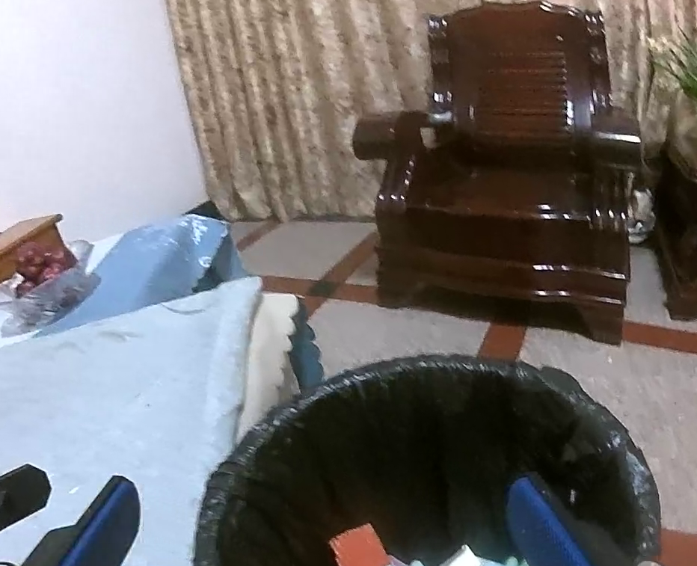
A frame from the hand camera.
<question>Please report the distance between the lens and the black liner at pixel 436,368.</question>
<answer>1.4 feet</answer>
<question>Please report the distance between the lens and the point at 588,329.</question>
<answer>4.0 feet</answer>
<question>Please report the distance between the lens and the point at 339,108.</question>
<answer>7.3 feet</answer>
<question>Please report the distance between the lens and the light blue cloth at pixel 144,398.</question>
<answer>1.6 feet</answer>
<question>Please report the distance between the lens and the point at 428,56.</question>
<answer>6.1 feet</answer>
<question>Please report the distance between the lens and the point at 87,314.</question>
<answer>2.5 feet</answer>
